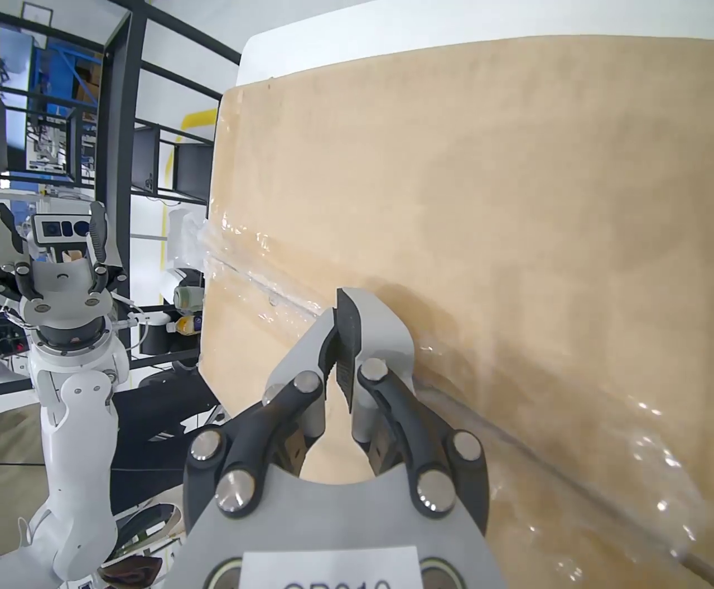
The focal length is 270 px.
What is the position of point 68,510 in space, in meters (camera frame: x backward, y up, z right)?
(-0.315, -0.289, -0.371)

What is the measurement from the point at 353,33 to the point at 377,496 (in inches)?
17.26

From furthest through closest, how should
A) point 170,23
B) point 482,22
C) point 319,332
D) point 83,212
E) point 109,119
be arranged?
point 109,119, point 170,23, point 83,212, point 482,22, point 319,332

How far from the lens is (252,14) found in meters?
1.33

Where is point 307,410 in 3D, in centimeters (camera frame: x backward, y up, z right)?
(-7.6, -3.3, -1.2)

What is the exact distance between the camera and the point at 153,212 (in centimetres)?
208.8

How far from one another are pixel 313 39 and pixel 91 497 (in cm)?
69.7

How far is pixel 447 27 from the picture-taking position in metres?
0.24

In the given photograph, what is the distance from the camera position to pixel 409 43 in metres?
0.27

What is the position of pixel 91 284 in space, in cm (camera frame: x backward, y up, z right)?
(-24.8, 0.6, -24.6)

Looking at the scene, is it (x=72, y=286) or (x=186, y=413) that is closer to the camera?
(x=72, y=286)

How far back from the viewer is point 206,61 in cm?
165.8

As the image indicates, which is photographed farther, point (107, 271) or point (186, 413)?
point (186, 413)

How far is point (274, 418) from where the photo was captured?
0.07 metres

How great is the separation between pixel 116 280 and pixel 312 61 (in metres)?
0.37

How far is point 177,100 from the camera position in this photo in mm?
1962

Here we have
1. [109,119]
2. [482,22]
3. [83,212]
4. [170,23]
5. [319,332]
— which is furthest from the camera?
[109,119]

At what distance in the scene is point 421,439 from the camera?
0.202 ft

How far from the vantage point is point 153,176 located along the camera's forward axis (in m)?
1.31

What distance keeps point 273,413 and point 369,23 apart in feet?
1.36

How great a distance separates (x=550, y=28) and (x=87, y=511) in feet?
2.44

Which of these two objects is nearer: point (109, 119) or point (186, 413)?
point (109, 119)

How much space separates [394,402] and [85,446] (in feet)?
1.49
